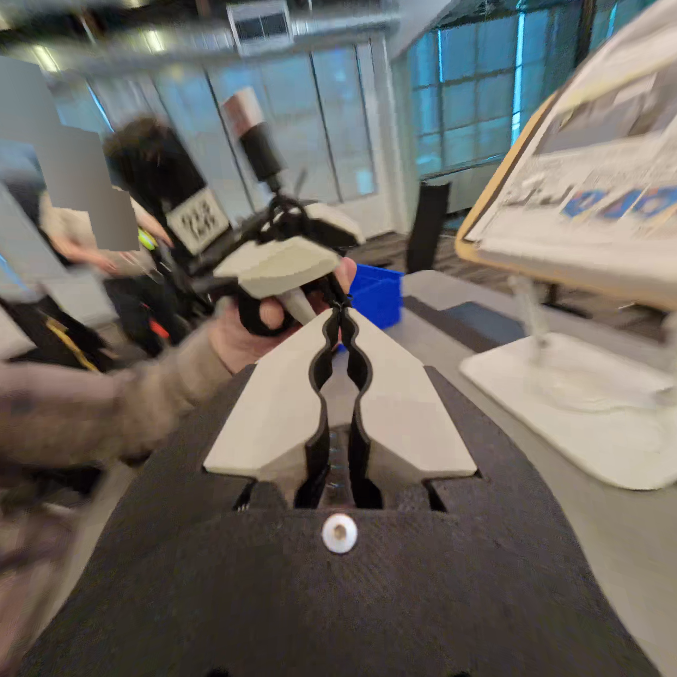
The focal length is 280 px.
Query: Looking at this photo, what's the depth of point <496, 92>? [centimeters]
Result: Approximately 478.7 cm.
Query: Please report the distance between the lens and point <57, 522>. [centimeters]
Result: Approximately 33.5 cm.
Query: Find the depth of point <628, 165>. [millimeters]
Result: Approximately 241 mm.
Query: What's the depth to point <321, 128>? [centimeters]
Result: Approximately 457.9 cm.
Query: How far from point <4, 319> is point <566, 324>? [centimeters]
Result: Approximately 113.7 cm.
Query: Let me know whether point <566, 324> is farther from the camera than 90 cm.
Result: No.
